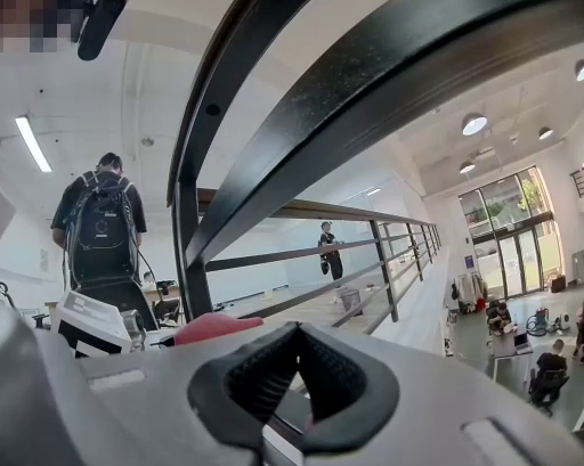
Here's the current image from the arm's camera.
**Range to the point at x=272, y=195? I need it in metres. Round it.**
0.10 metres

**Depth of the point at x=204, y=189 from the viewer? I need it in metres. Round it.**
0.49 metres

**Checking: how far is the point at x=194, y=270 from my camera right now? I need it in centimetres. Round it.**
29 centimetres

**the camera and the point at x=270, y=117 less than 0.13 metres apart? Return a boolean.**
true

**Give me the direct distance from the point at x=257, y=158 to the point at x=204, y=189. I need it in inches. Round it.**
19 inches

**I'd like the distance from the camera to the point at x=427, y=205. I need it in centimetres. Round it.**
536 centimetres

